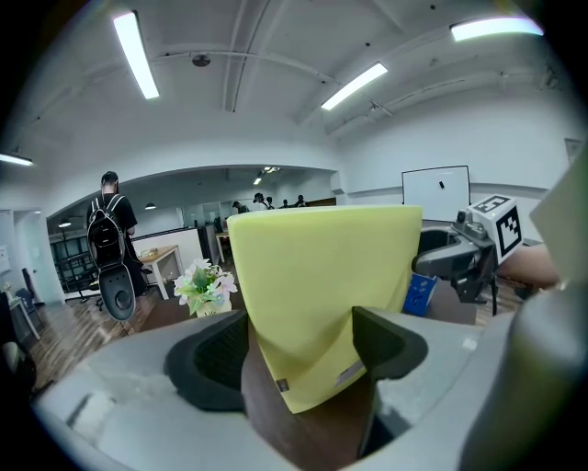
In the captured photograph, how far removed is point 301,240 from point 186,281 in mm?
443

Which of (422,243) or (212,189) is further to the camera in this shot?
(212,189)

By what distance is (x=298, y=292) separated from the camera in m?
0.09

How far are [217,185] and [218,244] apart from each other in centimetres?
325.1

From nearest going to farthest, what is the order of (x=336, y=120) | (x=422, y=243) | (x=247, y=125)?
(x=422, y=243)
(x=247, y=125)
(x=336, y=120)

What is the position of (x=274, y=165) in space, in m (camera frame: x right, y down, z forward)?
(-0.520, -1.597, 2.711)

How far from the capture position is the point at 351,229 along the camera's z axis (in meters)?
0.10

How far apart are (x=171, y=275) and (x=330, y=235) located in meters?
3.13

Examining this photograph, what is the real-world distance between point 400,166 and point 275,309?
3.26m

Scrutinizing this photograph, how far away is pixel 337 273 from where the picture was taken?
10.0 cm

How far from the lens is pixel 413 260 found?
0.14 meters

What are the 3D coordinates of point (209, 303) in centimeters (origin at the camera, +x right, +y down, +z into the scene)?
(-28.4, 19.9, 37.2)

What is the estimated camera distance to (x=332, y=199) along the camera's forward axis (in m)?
4.14

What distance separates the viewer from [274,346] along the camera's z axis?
3.69 inches

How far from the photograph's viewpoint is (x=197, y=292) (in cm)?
34.4

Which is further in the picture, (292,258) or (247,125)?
(247,125)

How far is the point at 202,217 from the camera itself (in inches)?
190.73

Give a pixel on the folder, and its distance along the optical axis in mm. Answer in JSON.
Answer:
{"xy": [322, 285], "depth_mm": 96}
